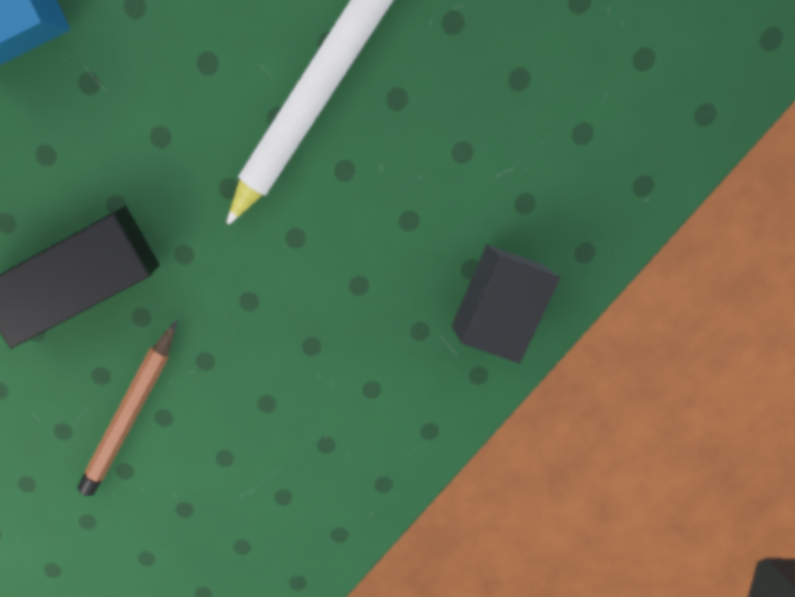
Could you work out the full three-part move from my fingertips to the marker at 313,90? In mm, please. Answer in JSON. Positive means right and down and forward.
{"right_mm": 3, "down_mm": -49, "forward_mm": 248}

Would a 300 millimeters advance of the TCP along its approach vector fall short of the block at 503,304? Answer in JSON.
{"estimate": false}

From the tips of the fingers, how far forward along the approach axis is the pencil at 127,414? In mm, please. Answer in JSON.
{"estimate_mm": 249}

Distance the end effector must still advance to draw even with the block at 67,278? In mm, please. Answer in JSON.
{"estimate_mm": 234}

How much up-down offset separates pixel 105,45 from the TCP's approach line in the tool frame? In mm, please. Answer in JSON. Count down as positive.
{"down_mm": -65}

State whether the block at 67,278 appears left or right of the gripper. Answer in JSON.
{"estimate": "left"}

How far ahead of the fingertips, along the approach axis, is pixel 105,45? In mm, please. Answer in JSON.
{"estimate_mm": 261}

Determine the left-right offset of the pencil at 127,414 from the fingertips. In mm, please. Answer in JSON. Count right as positive.
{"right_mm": -77}

